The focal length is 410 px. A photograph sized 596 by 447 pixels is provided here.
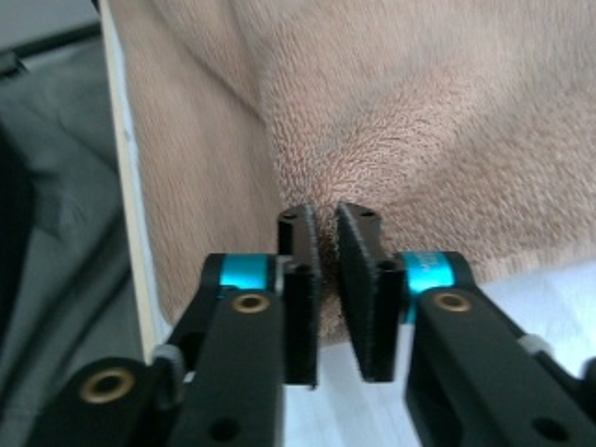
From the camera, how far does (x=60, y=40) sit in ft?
3.962

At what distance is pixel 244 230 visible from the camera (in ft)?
0.531

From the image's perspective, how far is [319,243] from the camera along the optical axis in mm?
124

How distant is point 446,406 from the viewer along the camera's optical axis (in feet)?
0.215

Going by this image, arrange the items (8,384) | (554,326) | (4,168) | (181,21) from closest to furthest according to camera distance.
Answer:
(554,326), (181,21), (8,384), (4,168)

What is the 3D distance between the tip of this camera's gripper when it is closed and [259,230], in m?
0.052

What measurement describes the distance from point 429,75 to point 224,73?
0.091 metres

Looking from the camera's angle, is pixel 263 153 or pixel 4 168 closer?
pixel 263 153

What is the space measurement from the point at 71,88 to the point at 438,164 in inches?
13.13

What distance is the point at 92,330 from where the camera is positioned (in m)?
0.243

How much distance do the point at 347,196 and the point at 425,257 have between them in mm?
44

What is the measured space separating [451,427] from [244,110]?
154mm

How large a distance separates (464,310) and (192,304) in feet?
0.164

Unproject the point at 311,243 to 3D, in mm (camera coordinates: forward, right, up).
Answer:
(93, 3, -4)

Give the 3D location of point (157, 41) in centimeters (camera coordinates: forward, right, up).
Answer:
(21.2, -7.5, 9.7)

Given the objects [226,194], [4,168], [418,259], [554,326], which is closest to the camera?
[418,259]

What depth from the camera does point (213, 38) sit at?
7.41 inches

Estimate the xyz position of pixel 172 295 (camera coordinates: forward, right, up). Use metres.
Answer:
(0.144, -0.046, -0.026)

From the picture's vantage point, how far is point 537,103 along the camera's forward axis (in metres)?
0.158

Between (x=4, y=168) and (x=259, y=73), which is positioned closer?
(x=259, y=73)

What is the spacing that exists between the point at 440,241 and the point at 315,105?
0.072 m

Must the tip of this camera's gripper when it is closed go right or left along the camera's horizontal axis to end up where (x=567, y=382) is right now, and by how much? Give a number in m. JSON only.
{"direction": "right", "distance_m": 0.036}

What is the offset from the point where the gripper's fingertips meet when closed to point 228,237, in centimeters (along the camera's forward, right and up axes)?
(4.8, -3.2, 0.3)

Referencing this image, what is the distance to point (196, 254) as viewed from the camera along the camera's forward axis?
0.156m

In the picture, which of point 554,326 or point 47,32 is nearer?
point 554,326

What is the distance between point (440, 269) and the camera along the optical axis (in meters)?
0.084

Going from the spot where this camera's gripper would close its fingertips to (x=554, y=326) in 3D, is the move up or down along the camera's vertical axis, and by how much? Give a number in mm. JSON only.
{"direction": "down", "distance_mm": 27}
